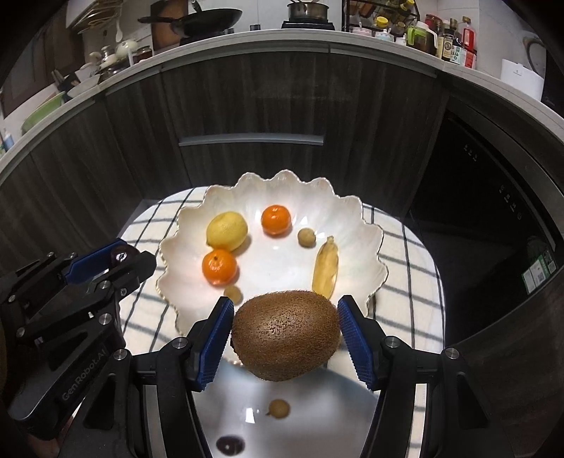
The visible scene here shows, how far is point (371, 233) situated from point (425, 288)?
13.2cm

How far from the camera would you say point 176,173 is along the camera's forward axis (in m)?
0.899

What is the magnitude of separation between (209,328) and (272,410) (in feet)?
0.532

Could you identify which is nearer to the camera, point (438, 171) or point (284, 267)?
point (284, 267)

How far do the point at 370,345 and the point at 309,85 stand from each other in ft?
2.371

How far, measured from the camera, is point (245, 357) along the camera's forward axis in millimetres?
100

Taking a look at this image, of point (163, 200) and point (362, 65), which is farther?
point (362, 65)

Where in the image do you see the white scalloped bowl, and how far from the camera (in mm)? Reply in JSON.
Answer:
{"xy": [374, 260], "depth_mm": 249}

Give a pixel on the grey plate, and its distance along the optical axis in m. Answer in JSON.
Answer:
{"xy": [353, 416], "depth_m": 0.175}

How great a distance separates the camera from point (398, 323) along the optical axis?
250 mm

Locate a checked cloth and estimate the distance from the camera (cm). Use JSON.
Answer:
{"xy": [416, 267], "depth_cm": 30.2}

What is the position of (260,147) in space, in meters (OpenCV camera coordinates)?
(-0.093, -0.356, 0.759)

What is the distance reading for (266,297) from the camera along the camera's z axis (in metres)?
0.115

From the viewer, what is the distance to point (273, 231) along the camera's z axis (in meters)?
0.326

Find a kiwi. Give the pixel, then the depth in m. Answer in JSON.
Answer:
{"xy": [286, 334], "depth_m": 0.097}

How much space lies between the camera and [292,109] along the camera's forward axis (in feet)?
2.072

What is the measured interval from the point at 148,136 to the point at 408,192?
45.73 inches

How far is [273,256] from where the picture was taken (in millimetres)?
317

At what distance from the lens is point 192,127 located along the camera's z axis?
2.330ft

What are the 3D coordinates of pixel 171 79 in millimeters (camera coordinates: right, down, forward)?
(-415, -592, 541)

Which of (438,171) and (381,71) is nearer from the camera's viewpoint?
(381,71)
